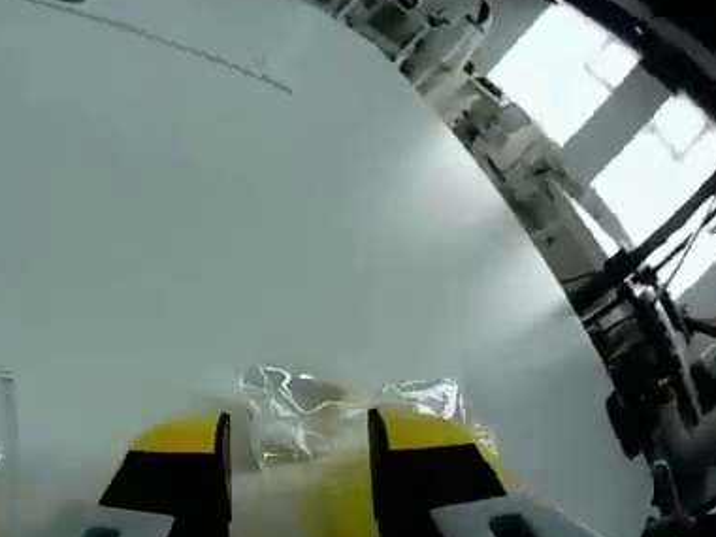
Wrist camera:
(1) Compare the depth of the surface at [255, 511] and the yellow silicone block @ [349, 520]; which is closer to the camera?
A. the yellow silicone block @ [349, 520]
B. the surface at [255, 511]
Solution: B
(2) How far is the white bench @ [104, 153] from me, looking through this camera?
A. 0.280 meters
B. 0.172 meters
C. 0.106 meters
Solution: B
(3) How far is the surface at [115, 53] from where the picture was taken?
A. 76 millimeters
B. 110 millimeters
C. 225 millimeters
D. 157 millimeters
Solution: C
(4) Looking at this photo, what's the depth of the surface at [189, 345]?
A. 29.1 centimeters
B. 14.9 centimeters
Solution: B
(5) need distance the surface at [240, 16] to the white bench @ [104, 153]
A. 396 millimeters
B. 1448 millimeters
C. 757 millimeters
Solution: A
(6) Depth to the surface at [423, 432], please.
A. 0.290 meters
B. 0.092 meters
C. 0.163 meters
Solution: B
